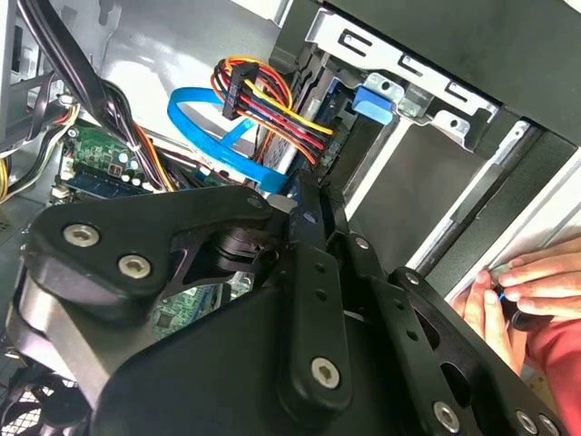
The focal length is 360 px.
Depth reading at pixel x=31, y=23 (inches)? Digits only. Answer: 6.1
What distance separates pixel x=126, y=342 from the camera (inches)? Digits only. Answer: 2.6
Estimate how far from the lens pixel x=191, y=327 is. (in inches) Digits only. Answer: 2.7
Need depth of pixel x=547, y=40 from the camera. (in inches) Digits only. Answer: 5.0
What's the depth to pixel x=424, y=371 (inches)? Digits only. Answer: 2.9
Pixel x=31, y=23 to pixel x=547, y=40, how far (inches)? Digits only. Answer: 8.2
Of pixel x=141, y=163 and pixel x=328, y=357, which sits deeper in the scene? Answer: pixel x=141, y=163
